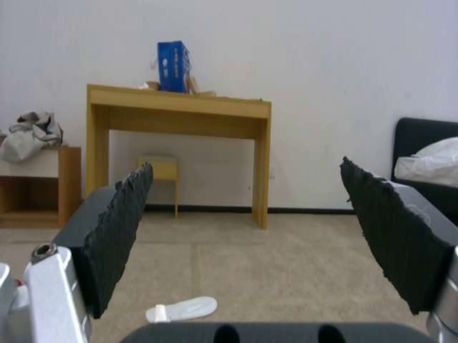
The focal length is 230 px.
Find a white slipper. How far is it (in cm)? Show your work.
Position in the image: (201, 306)
Edge pixels: (146, 317), (217, 304)
Size in pixels = sqrt((217 - 146)^2 + (317 - 304)^2) = 72 px
Physical size ≈ 27.5 cm
Distance = focal length * physical size / size in pixels = 230 * 27.5 / 72 = 87.8 cm
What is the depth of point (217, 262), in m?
1.316
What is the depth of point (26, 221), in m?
1.610
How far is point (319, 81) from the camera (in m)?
2.404
